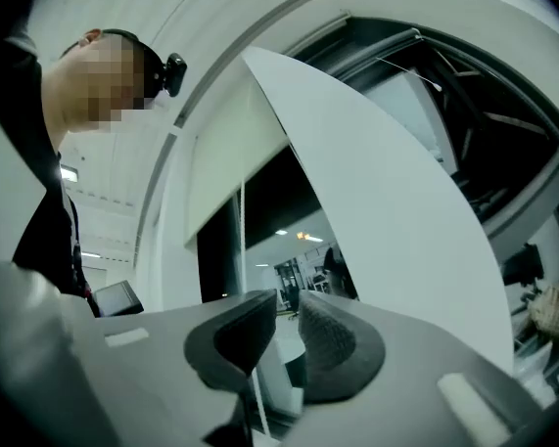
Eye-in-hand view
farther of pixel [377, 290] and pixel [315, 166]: Pixel [315, 166].
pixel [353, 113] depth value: 101 mm.
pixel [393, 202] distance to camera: 75 mm.
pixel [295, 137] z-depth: 140 mm.
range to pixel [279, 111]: 168 mm.
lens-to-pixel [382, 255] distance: 75 mm.
